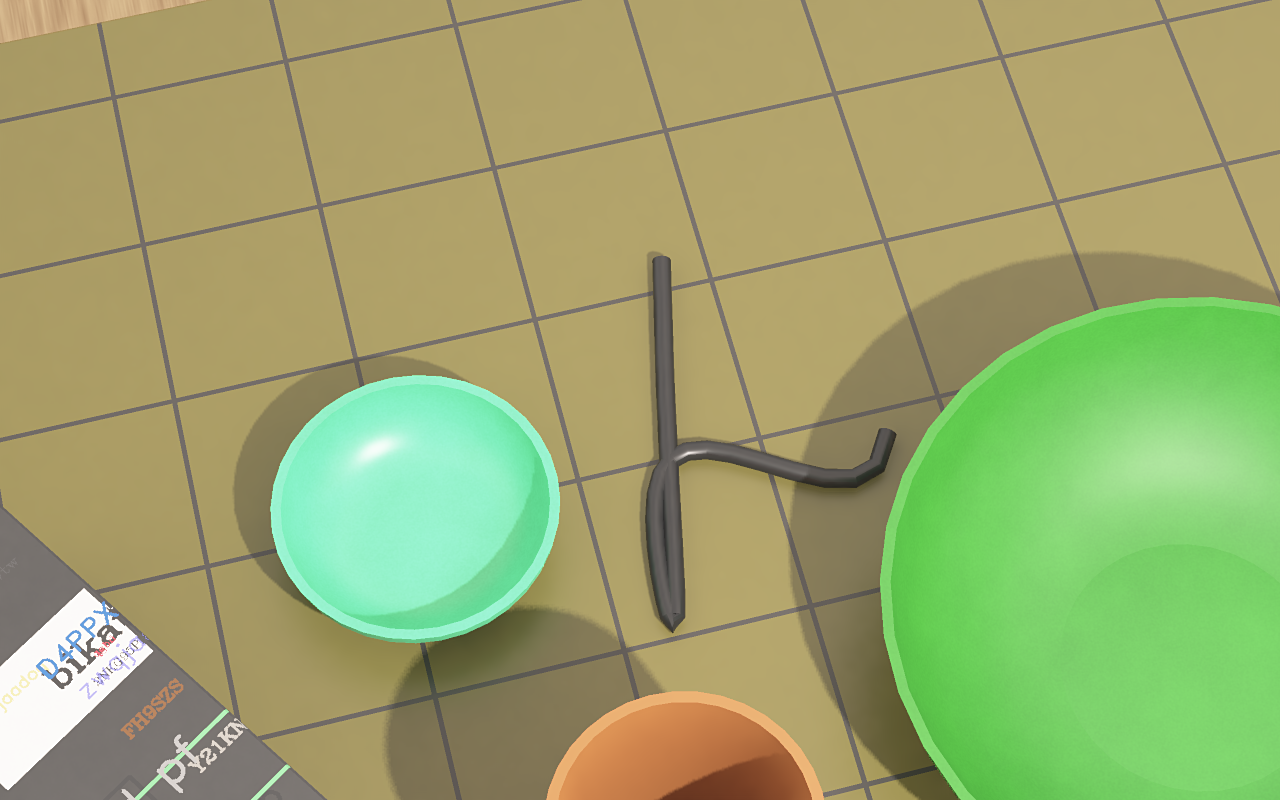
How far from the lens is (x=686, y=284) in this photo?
86.2 cm

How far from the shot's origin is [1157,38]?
904mm

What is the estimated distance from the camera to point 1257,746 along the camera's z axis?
0.79 m

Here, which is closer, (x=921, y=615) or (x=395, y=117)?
(x=921, y=615)

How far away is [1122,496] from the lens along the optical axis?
0.82 m

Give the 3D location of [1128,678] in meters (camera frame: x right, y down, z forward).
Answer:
(0.145, 0.083, 0.798)

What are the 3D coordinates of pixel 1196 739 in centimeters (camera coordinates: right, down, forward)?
(16.3, 10.0, 79.0)

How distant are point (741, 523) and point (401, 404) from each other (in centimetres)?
11.0

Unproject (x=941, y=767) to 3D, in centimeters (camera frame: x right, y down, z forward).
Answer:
(8.2, 10.0, 73.2)

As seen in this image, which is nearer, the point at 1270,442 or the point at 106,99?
the point at 1270,442

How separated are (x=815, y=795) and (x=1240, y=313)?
210mm

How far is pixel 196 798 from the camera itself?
716mm

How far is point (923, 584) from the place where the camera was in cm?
78.4

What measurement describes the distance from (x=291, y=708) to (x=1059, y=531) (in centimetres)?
23.7

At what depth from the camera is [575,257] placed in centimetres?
86.7

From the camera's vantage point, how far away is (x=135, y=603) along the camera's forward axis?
0.81 meters

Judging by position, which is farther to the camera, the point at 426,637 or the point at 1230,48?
the point at 1230,48

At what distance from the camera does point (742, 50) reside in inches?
35.52

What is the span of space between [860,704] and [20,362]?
0.935 feet

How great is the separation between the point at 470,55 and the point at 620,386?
13.4 centimetres

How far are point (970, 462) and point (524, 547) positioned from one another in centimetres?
13.6
